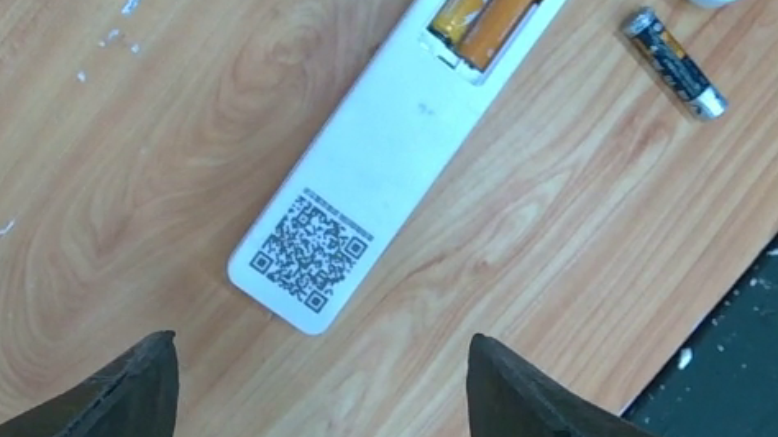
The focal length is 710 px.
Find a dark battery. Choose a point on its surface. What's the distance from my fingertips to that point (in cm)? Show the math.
Where the fingertips would meet: pixel (320, 348), depth ≈ 14.9 cm
Dark battery: pixel (645, 32), depth ≈ 22.1 cm
Ahead = object depth - fingertip depth = 22.1 - 14.9 = 7.2 cm
Right of the fingertips ≈ 10.1 cm
Down from the fingertips ≈ -9.0 cm
Total distance = √(ahead² + right² + down²) = √(7.2² + 10.1² + (-9.0)²) = 15.3 cm
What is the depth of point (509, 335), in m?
0.239
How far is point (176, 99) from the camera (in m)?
0.218
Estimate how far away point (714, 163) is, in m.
0.238
